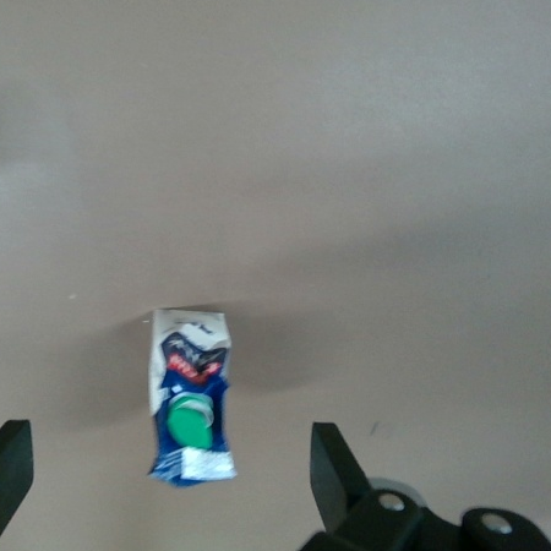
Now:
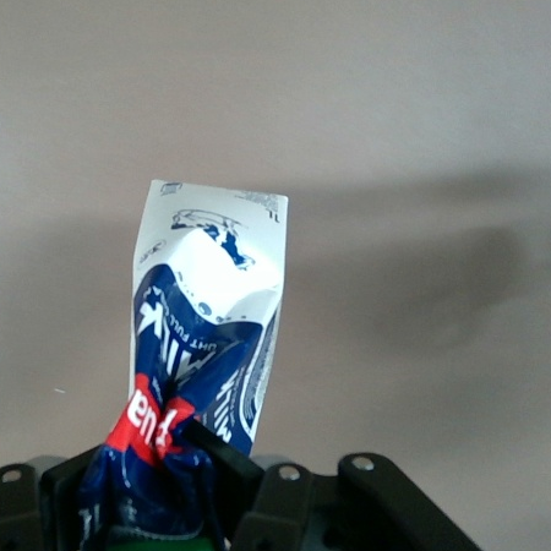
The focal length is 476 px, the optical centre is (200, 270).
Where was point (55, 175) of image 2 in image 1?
[139, 143]
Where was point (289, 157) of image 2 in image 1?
[331, 121]
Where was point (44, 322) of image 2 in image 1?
[132, 265]
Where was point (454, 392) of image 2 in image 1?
[475, 318]
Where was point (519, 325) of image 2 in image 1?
[532, 259]
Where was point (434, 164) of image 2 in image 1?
[454, 122]
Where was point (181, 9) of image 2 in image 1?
[240, 0]
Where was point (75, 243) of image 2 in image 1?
[156, 198]
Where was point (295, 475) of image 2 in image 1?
on the gripper
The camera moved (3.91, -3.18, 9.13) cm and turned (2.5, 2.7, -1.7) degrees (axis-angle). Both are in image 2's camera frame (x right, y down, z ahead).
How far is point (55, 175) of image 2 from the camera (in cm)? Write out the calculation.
Match in image 1: (139, 143)
Lens distortion: small
Without the rotation = (139, 143) rotated by (-2.5, -2.7, 1.7) degrees = (120, 162)
Shift in x = 120 - 55 = 65 px
Pixels from centre = 120 - 200 = -80 px
Depth = (focal length · move right - pixels from centre · move ahead) / shift = (476 · 3.91 - (-80) · 9.13) / 65 = (1861.16 - (-730.4)) / 65 = 2591.56 / 65 = 39.9 cm
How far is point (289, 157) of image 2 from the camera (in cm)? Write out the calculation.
Match in image 1: (331, 121)
Lens distortion: small
Without the rotation = (331, 121) rotated by (-2.5, -2.7, 1.7) degrees = (310, 149)
Shift in x = 310 - 289 = 21 px
Pixels from centre = 310 - 200 = 110 px
Depth = (focal length · move right - pixels from centre · move ahead) / shift = (476 · 3.91 - 110 · 9.13) / 21 = (1861.16 - 1004.3) / 21 = 856.86 / 21 = 40.8 cm
